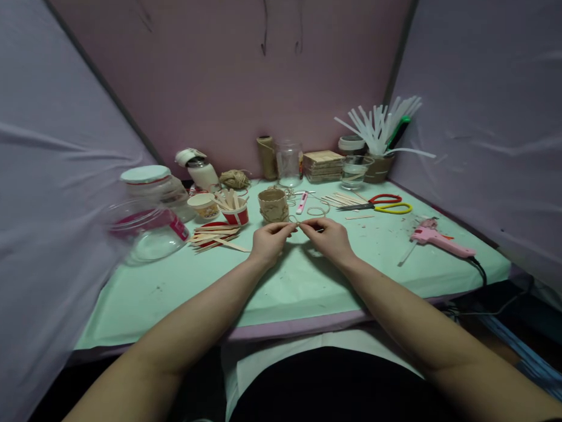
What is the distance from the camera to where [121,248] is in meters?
0.432

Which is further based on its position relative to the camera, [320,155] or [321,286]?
[320,155]

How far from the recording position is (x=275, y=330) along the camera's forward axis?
30.2 centimetres

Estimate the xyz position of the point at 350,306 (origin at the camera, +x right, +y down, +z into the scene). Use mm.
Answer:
(117, 215, 317)

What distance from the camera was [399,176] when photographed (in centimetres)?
61.9

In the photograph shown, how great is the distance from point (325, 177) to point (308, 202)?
0.184m

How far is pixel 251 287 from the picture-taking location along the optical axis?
32.1 centimetres

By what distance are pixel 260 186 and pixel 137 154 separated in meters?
0.375

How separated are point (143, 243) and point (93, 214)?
0.149 meters

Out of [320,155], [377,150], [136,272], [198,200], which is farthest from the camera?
[320,155]

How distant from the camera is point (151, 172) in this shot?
0.443 meters

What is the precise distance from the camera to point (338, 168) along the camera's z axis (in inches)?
25.61

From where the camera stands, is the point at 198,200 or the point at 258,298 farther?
the point at 198,200

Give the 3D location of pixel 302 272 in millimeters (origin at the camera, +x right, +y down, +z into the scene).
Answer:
(42, 161, 371)

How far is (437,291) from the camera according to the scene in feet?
1.104

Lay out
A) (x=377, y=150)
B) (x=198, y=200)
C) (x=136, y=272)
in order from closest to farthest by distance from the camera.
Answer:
(x=136, y=272)
(x=198, y=200)
(x=377, y=150)

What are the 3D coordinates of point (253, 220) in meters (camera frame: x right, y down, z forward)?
(-0.077, 0.034, 0.532)

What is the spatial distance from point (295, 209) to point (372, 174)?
316mm

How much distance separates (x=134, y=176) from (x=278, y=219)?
1.127ft

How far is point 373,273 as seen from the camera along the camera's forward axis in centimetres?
30.0

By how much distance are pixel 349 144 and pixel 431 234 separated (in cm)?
43.8

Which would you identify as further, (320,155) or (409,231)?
(320,155)

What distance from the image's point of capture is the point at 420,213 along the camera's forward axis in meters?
0.495
